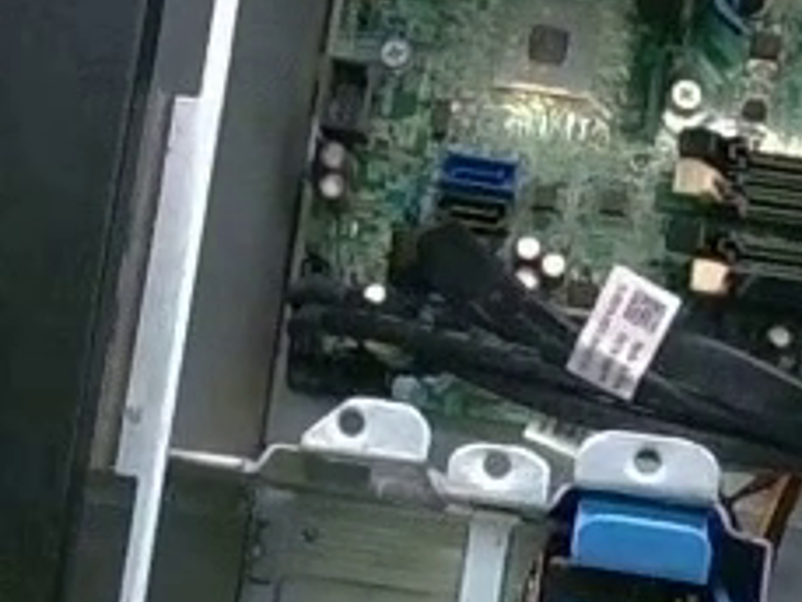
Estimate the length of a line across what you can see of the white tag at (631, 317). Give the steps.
True size ≈ 1.9 cm
Edges: (599, 382), (649, 282)
Size in pixels = √((649 − 599)² + (382 − 282)²) = 112 px
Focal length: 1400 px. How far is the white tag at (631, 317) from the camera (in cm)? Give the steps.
Depth = focal length × true size / size in pixels = 1400 × 1.9 / 112 = 23.8 cm
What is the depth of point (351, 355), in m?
0.304
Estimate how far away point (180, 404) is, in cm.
16.6
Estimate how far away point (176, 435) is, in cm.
16.6
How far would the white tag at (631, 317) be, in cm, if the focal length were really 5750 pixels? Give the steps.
Depth = focal length × true size / size in pixels = 5750 × 1.9 / 112 = 97.5 cm
